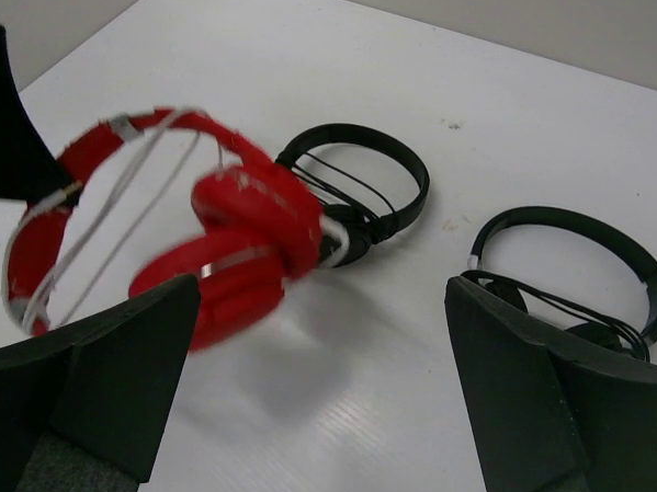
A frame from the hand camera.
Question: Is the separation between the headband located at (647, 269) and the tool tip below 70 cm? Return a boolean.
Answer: true

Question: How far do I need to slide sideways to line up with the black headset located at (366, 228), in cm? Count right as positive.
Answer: 3.1

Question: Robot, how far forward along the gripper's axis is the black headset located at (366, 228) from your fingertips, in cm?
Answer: 15.8

